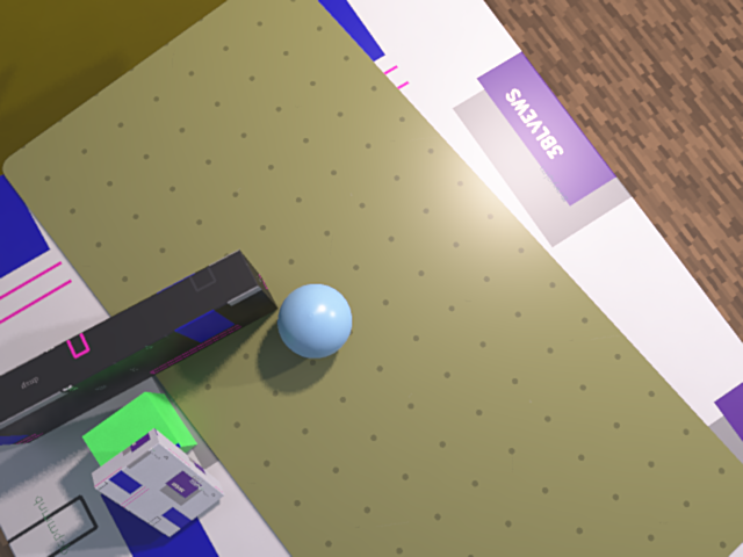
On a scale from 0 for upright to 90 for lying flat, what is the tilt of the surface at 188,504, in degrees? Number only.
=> 37
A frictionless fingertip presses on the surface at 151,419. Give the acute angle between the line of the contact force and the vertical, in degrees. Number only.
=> 0
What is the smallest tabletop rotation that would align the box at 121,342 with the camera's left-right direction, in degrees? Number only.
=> 29
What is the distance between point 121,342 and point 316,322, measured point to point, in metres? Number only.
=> 0.133
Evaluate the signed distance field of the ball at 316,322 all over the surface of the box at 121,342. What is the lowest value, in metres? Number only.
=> 0.007
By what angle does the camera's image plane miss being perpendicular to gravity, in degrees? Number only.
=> 12
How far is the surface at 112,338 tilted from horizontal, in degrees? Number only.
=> 0
